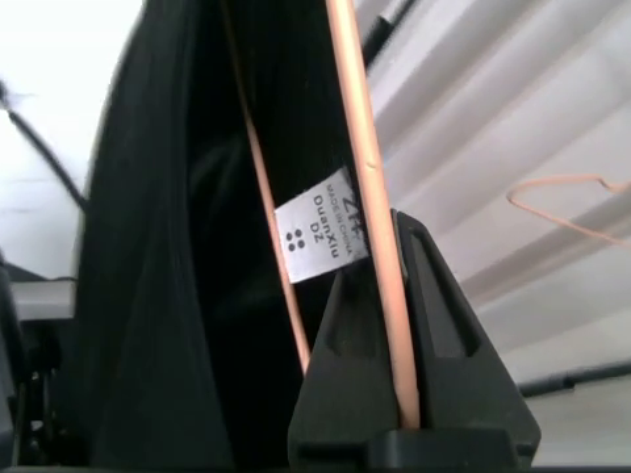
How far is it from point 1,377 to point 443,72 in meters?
1.248

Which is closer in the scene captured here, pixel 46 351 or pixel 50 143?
pixel 46 351

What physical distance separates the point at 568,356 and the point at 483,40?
2.776ft

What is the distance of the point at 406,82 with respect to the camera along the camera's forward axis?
1.287 meters

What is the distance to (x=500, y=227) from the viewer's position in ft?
3.557

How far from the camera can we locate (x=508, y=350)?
3.546 feet

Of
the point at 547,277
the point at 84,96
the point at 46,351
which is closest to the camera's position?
the point at 46,351

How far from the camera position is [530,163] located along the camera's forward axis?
0.997m

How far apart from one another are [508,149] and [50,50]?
4.279ft

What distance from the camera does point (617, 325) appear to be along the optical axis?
2.802 feet

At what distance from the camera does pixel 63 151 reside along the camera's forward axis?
3.841ft

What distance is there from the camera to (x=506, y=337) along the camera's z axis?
3.564 ft

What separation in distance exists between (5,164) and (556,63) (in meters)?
1.357

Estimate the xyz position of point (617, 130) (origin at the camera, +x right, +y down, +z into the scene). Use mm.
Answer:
(625, -220, 823)

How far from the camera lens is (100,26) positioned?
1.363 m

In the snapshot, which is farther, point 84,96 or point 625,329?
point 84,96

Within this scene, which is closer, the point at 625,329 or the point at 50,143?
the point at 625,329

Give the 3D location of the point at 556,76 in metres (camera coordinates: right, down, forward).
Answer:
(0.558, -0.370, 0.932)

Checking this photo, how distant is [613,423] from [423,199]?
75.0 cm

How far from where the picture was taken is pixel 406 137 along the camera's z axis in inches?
53.74

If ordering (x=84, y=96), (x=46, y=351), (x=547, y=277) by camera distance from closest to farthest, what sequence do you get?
(x=46, y=351) → (x=547, y=277) → (x=84, y=96)

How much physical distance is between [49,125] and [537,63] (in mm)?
1272

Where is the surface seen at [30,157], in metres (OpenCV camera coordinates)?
(-0.726, -0.204, 1.134)
